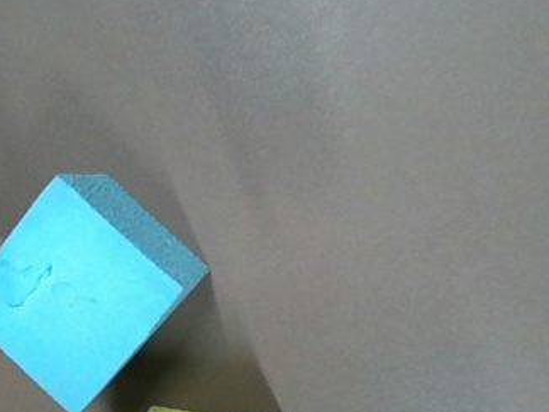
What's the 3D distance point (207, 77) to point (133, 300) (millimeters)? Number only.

100

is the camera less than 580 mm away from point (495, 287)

yes

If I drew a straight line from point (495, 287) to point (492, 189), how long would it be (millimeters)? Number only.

38

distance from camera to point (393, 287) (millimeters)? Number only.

268

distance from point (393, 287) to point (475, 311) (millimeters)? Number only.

33

